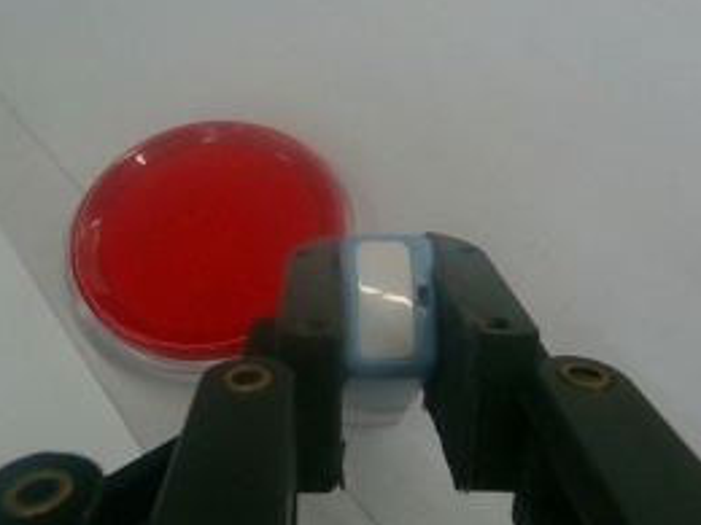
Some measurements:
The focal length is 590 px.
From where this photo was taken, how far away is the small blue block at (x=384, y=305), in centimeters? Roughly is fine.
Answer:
9 cm
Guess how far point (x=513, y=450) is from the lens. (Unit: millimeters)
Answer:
78 mm
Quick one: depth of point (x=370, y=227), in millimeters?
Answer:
177 mm
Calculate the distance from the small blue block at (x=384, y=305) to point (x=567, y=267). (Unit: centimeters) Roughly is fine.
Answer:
10 cm
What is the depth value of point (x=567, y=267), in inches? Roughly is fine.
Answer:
7 in
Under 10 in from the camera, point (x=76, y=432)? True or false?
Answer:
true
